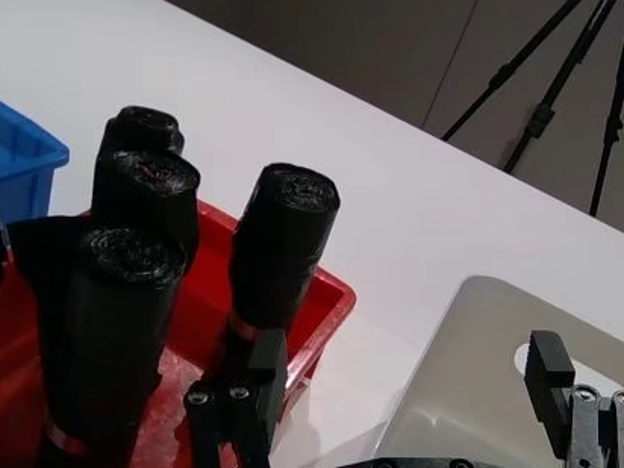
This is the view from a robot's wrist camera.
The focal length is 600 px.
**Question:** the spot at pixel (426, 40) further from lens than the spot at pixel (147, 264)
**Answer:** Yes

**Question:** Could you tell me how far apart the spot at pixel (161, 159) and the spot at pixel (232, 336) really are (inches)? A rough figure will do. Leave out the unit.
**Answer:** 4

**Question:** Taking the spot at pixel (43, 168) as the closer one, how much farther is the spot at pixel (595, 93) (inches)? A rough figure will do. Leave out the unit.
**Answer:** 54

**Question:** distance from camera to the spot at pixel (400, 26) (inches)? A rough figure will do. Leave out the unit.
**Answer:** 80

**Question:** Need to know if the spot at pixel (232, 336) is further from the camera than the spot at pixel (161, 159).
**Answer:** Yes

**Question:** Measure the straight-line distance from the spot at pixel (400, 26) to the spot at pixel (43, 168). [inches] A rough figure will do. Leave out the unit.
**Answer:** 72

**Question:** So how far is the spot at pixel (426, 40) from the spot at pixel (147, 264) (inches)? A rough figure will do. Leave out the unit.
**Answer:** 77

